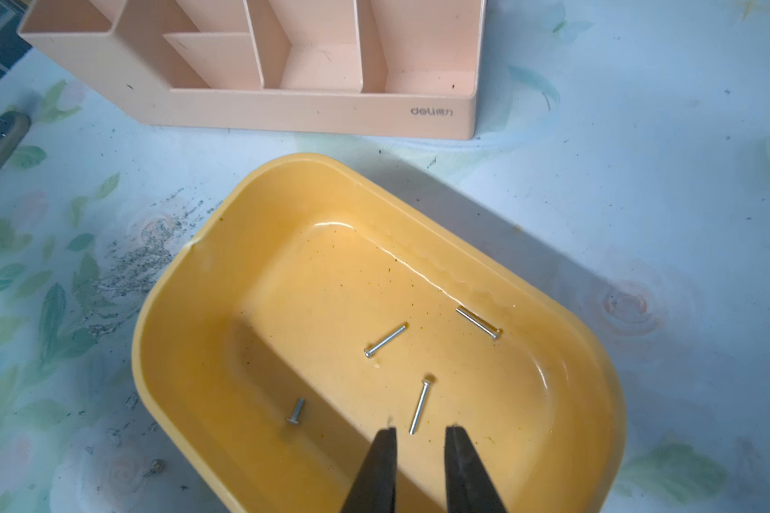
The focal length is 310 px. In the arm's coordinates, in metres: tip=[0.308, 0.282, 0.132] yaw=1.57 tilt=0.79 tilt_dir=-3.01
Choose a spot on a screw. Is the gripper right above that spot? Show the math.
Screw: pixel (370, 350)
Going straight down, the gripper lands at: (437, 405)
Gap right in the picture ≈ -0.047 m
Gap up in the picture ≈ 0.033 m
Picture right, in the arm's axes = (cos(yaw), sin(yaw)) = (cos(1.57), sin(1.57)) = (0.001, 1.000)
Picture up, in the arm's axes = (-sin(yaw), cos(yaw)) = (-1.000, 0.001)
Move = gap right · picture right + gap up · picture up = -0.047 · (0.001, 1.000) + 0.033 · (-1.000, 0.001) = (-0.033, -0.047) m
Target = tip + move = (0.308, 0.282) + (-0.033, -0.047) = (0.275, 0.235) m
Distance to move = √((-0.033)² + (-0.047)²) = 0.057 m
Lined up (within 0.02 m)? 0.057 ≥ 0.02, so no
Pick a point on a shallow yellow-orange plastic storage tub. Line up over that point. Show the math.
Shallow yellow-orange plastic storage tub: pixel (314, 263)
Going straight down, the gripper lands at: (437, 405)
Gap right in the picture ≈ -0.095 m
Gap up in the picture ≈ 0.095 m
Picture right, in the arm's axes = (cos(yaw), sin(yaw)) = (cos(1.57), sin(1.57)) = (0.001, 1.000)
Picture up, in the arm's axes = (-sin(yaw), cos(yaw)) = (-1.000, 0.001)
Move = gap right · picture right + gap up · picture up = -0.095 · (0.001, 1.000) + 0.095 · (-1.000, 0.001) = (-0.095, -0.095) m
Target = tip + move = (0.308, 0.282) + (-0.095, -0.095) = (0.213, 0.187) m
Distance to move = √((-0.095)² + (-0.095)²) = 0.134 m
Lined up already (within 0.02 m)? 0.134 ≥ 0.02, so no
